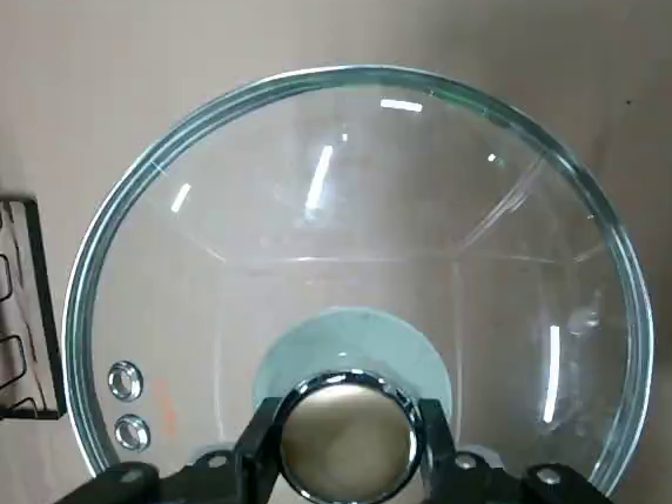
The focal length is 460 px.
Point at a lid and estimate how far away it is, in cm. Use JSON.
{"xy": [495, 277], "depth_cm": 36.0}
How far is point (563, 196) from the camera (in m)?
0.198
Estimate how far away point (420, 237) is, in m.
0.347
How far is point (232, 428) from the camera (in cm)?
24.5
